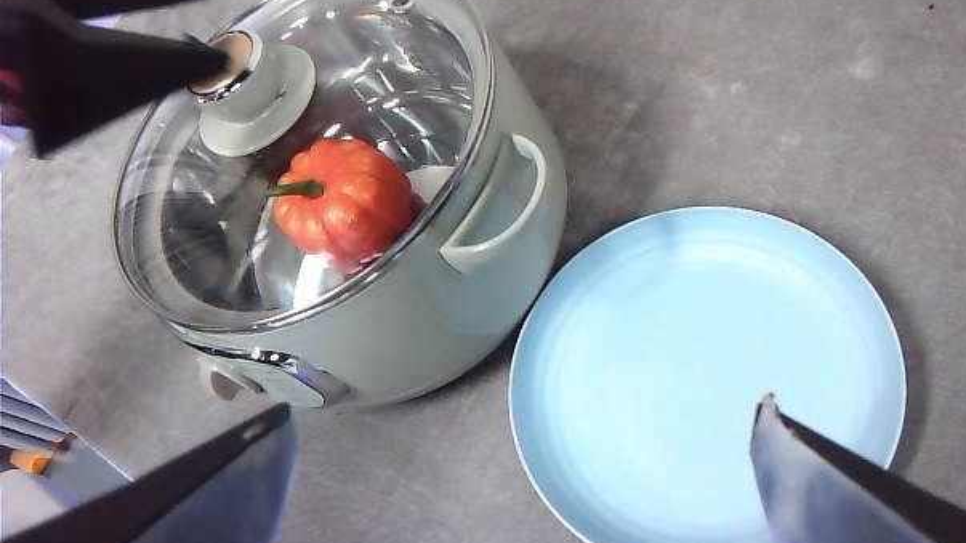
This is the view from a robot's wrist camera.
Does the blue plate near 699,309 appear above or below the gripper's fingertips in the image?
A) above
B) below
A
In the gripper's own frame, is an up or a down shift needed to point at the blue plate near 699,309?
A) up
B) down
B
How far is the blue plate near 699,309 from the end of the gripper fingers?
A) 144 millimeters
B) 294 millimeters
B
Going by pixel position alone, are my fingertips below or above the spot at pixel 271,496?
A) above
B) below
A
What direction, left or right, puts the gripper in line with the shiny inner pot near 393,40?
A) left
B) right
A
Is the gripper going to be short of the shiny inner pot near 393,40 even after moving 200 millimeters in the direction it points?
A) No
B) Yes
B
